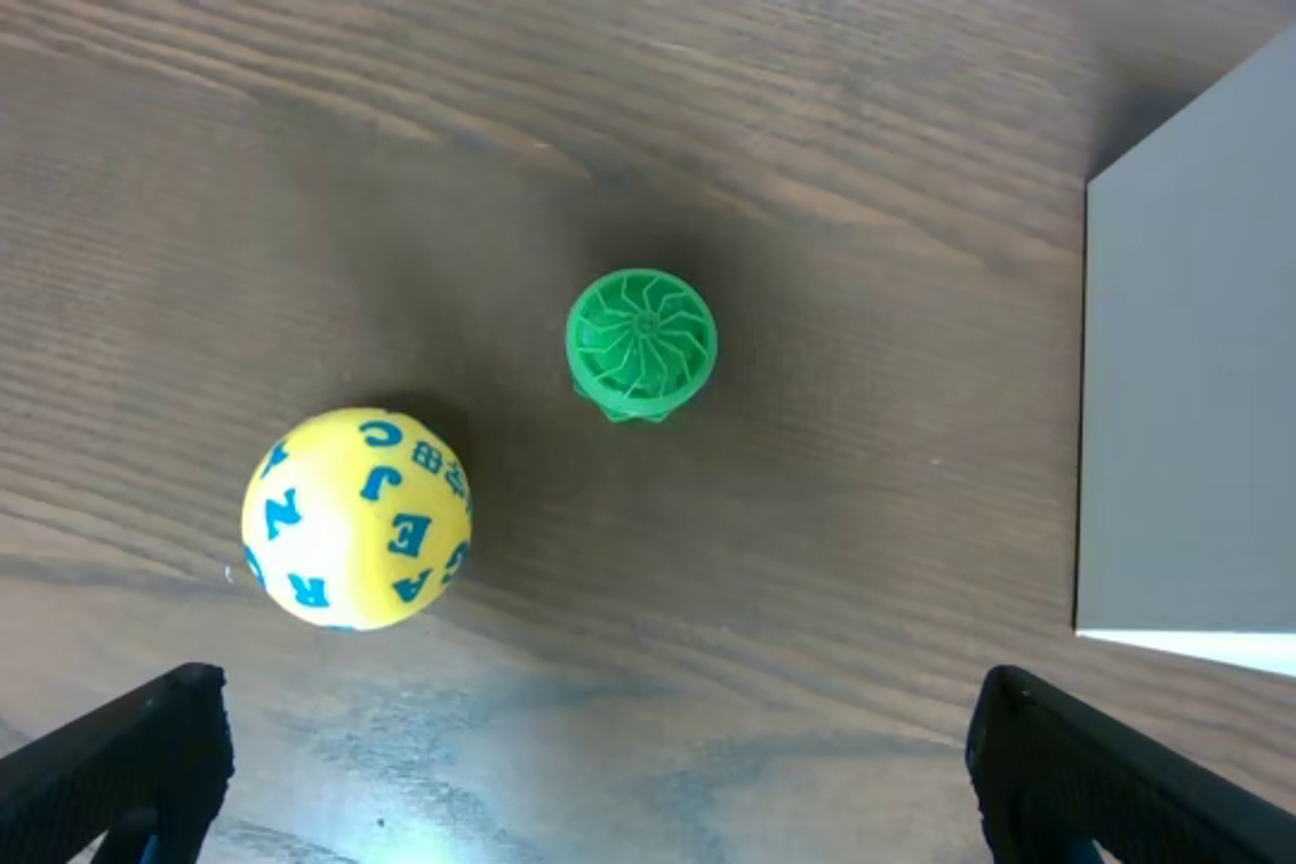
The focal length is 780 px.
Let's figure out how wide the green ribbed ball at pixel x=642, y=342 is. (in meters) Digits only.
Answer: 0.051
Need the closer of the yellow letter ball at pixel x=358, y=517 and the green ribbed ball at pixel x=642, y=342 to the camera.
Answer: yellow letter ball
